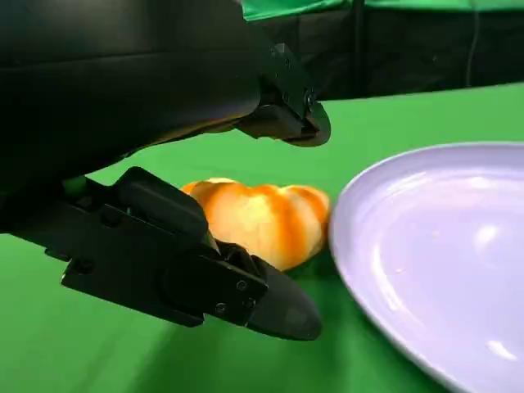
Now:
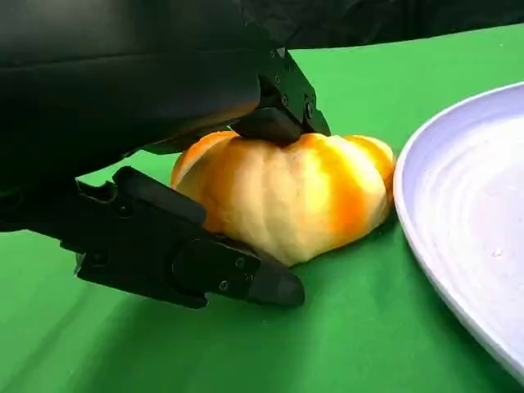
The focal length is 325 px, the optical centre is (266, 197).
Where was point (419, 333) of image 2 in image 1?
[344, 329]
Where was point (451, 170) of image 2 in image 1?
[373, 212]
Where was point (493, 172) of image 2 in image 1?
[402, 213]
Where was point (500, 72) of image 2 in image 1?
[417, 133]
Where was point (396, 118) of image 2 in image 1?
[338, 167]
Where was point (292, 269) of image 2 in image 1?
hidden
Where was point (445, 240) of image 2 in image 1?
[365, 263]
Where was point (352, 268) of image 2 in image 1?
[299, 285]
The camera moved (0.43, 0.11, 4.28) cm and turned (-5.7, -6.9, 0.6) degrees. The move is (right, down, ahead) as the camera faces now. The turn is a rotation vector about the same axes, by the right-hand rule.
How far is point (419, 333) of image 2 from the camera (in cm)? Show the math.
In image 1: (344, 329)
Lens distortion: small
Corrected for the turn = (344, 329) rotated by (5.7, 6.9, -0.6) degrees = (385, 296)
Parallax in y = 296 - 333 = -37 px
Pixels from centre = 296 - 197 = 99 px
Depth = (focal length · move down - pixels from centre · move ahead) / parallax = (325 · 0.11 - 99 · 4.28) / (-37) = (35.75 - 423.72) / (-37) = -387.97 / (-37) = 10.5 cm
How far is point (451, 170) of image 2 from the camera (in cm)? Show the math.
In image 1: (373, 212)
Lens distortion: small
Corrected for the turn = (373, 212) rotated by (5.7, 6.9, -0.6) degrees = (418, 178)
Parallax in x = 418 - 451 = -33 px
Pixels from centre = 418 - 266 = 152 px
Depth = (focal length · move right - pixels from centre · move ahead) / parallax = (325 · 0.43 - 152 · 4.28) / (-33) = (139.75 - 650.56) / (-33) = -510.81 / (-33) = 15.5 cm
